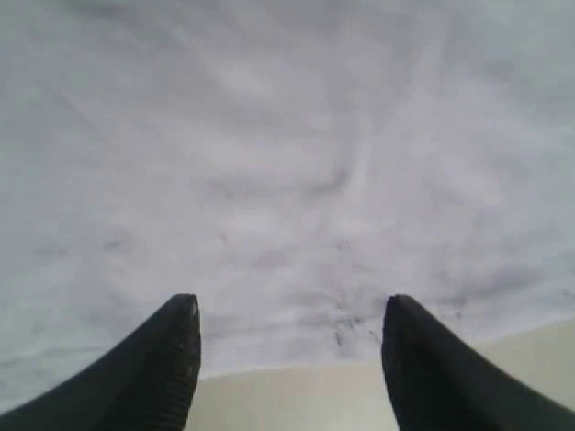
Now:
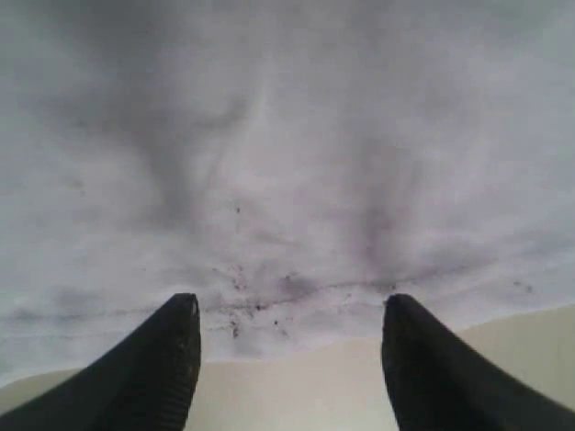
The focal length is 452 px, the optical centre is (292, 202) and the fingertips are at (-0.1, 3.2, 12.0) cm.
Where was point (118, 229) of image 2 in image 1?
[251, 267]
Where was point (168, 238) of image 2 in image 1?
[288, 272]
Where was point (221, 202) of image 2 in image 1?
[328, 244]
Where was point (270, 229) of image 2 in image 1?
[364, 261]
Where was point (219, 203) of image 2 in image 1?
[326, 245]
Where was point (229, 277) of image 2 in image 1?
[333, 299]
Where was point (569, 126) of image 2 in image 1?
out of view
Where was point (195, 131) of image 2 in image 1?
[309, 194]
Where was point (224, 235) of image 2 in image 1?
[330, 268]
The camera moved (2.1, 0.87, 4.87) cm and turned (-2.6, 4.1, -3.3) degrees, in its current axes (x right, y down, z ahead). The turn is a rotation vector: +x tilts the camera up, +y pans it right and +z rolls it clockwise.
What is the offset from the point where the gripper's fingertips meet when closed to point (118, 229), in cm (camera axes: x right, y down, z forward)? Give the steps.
In image 1: (251, 267)
Lens distortion: small
Without the rotation = (251, 267) rotated by (2.6, -4.1, 3.3) degrees = (215, 243)
Disparity in x = 215 - 118 = 97 px
Pixels from centre = 215 - 292 = -77 px
Depth = (focal length * move right - pixels from centre * move ahead) / disparity = (452 * 2.1 - (-77) * 4.87) / 97 = (949.2 - (-374.99)) / 97 = 1324.19 / 97 = 13.7 cm
Right of the camera = (x - centre x) * depth / focal length = (118 - 292) * 13.7 / 452 = -5.3 cm
Down from the camera = (y - centre y) * depth / focal length = (229 - 202) * 13.7 / 452 = 0.8 cm
From the fingertips = (right, down, depth) - fingertips = (-5.3, 0.8, 13.7) - (-0.1, 3.2, 12.0) = (-5.2, -2.4, 1.7) cm
Between the fingers? no
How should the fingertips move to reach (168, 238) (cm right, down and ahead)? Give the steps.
In image 1: (288, 272)
Lens distortion: small
Without the rotation = (288, 272) rotated by (2.6, -4.1, 3.3) degrees = (252, 250)
Disparity in x = 252 - 168 = 84 px
Pixels from centre = 252 - 292 = -40 px
Depth = (focal length * move right - pixels from centre * move ahead) / disparity = (452 * 2.1 - (-40) * 4.87) / 84 = (949.2 - (-194.8)) / 84 = 1144 / 84 = 13.6 cm
Right of the camera = (x - centre x) * depth / focal length = (168 - 292) * 13.6 / 452 = -3.7 cm
Down from the camera = (y - centre y) * depth / focal length = (238 - 202) * 13.6 / 452 = 1.1 cm
From the fingertips = (right, down, depth) - fingertips = (-3.7, 1.1, 13.6) - (-0.1, 3.2, 12.0) = (-3.6, -2.1, 1.6) cm
Between the fingers? no
